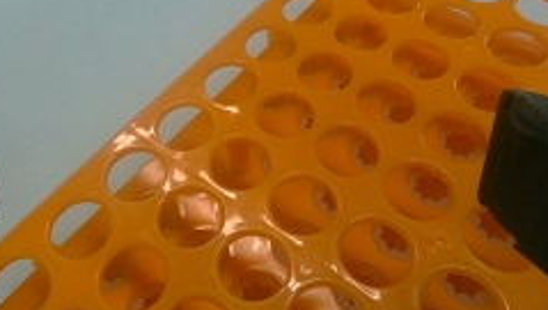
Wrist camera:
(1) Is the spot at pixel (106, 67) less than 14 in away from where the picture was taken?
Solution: Yep.
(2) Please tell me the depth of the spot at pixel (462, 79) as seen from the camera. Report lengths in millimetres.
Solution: 168 mm.
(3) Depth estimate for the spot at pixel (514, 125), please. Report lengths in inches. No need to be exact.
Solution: 3 in.
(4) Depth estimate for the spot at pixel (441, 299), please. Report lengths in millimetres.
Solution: 130 mm.
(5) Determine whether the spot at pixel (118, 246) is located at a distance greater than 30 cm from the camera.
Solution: Nope.
